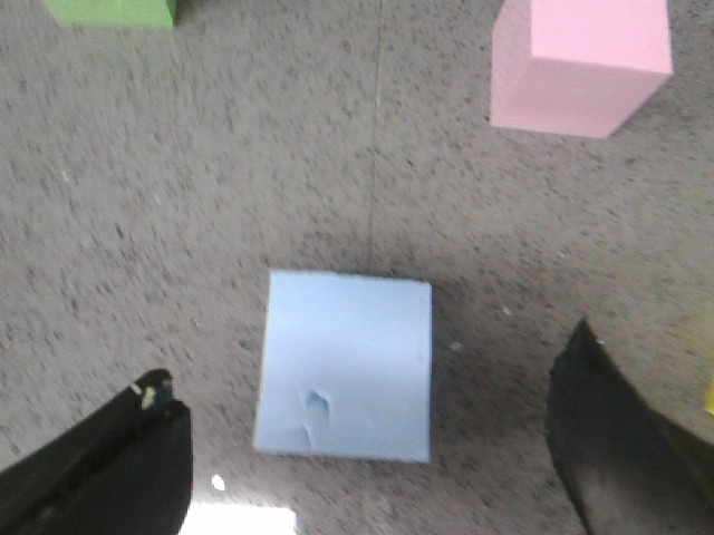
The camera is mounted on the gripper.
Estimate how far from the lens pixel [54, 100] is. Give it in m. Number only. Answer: 0.276
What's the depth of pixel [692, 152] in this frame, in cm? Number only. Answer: 29.5
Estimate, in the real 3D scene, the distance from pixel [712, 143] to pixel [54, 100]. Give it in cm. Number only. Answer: 34.3
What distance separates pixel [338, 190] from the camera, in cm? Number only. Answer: 27.4
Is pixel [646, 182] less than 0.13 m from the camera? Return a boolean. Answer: False
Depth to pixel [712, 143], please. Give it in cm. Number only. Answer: 29.8
